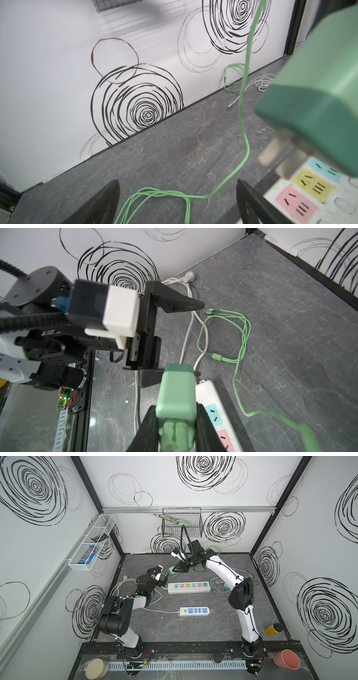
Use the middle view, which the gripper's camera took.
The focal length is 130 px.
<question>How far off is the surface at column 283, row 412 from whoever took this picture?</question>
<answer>Around 23.5 cm.</answer>
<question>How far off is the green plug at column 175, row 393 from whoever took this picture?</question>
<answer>Around 8.3 cm.</answer>
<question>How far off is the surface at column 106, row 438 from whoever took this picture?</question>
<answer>Around 33.5 cm.</answer>
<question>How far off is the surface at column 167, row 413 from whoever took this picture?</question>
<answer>Around 7.5 cm.</answer>
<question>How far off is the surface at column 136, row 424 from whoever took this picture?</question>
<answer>Around 31.9 cm.</answer>
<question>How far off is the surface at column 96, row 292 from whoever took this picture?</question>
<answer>Around 9.0 cm.</answer>
